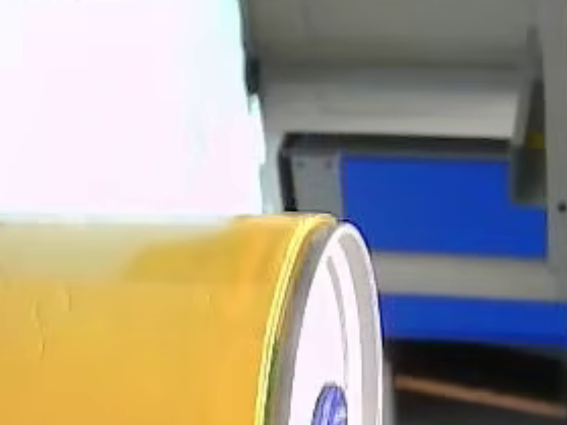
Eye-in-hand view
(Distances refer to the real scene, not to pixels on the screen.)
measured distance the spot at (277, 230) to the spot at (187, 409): 1 in
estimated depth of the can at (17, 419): 5 in
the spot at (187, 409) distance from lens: 5 in
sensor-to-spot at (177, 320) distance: 5 in
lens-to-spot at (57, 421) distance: 5 in
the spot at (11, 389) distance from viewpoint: 5 in
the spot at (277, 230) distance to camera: 5 in
